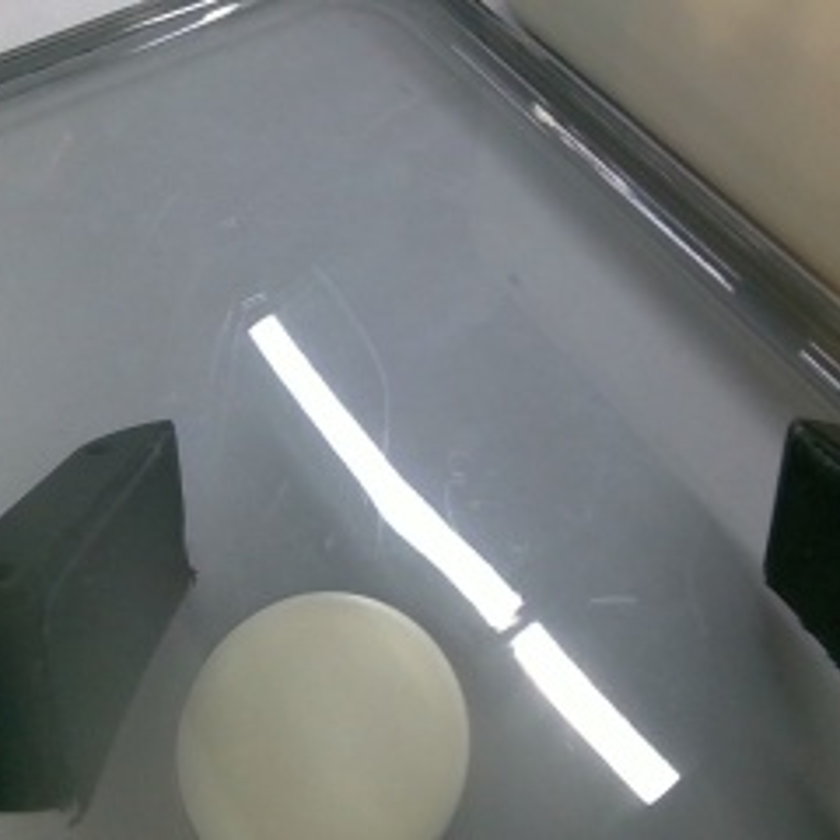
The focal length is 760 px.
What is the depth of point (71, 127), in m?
0.152
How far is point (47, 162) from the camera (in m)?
0.147
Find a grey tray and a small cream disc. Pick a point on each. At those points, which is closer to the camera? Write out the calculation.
Grey tray: at (19, 264), depth ~ 13.5 cm
Small cream disc: at (323, 722), depth ~ 9.4 cm
Compare the depths: 9.4 < 13.5
Answer: small cream disc
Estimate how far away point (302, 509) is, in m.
0.113
